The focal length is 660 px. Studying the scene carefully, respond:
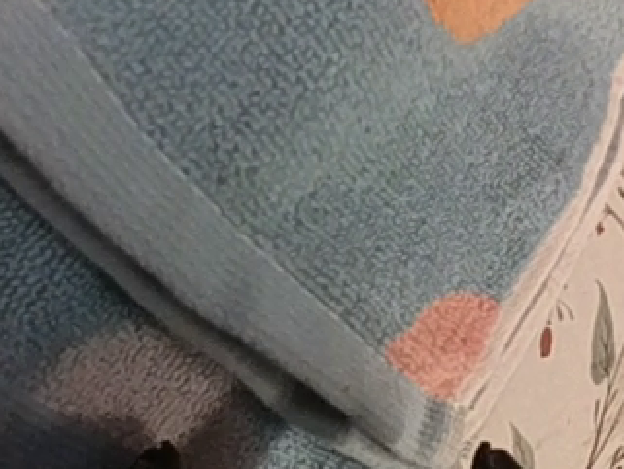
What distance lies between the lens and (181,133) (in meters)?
0.083

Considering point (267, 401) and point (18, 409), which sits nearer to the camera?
point (18, 409)

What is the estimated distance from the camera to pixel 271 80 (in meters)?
0.089

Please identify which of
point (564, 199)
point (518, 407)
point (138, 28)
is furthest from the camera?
point (518, 407)

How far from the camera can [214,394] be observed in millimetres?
101

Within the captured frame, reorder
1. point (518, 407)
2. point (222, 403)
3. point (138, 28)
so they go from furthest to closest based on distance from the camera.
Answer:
point (518, 407), point (222, 403), point (138, 28)

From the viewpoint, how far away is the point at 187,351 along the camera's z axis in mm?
96

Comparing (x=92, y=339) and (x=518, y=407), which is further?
(x=518, y=407)

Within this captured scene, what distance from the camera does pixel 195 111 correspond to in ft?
0.274

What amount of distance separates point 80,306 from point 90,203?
17 millimetres

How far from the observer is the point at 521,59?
0.405ft

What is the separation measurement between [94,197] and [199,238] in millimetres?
17

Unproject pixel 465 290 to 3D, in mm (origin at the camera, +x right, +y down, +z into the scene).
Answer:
(29, 11, 123)

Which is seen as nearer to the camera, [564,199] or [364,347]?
[364,347]

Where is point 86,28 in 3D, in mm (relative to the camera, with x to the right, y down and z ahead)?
(-26, -23, 71)

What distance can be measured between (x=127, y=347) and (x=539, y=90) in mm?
92

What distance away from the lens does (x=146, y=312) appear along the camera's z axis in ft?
0.295

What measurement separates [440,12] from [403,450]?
3.06 inches

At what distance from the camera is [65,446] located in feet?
0.291

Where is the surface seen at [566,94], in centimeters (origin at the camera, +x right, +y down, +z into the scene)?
(5.4, -2.9, 13.0)

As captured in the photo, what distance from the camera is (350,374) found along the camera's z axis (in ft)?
0.354

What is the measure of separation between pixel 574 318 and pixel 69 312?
0.135 metres

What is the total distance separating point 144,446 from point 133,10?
0.207ft
